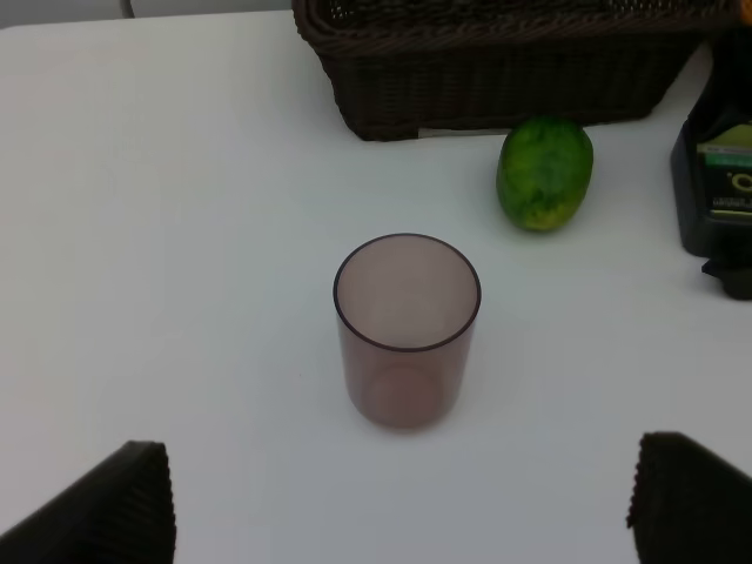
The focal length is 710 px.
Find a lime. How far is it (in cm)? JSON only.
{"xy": [543, 173], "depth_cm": 44.8}
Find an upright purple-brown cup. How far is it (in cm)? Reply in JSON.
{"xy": [408, 330], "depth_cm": 38.9}
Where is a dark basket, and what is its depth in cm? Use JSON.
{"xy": [505, 71], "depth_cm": 49.9}
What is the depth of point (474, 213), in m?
0.502
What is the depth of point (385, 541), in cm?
36.9
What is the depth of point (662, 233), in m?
0.488
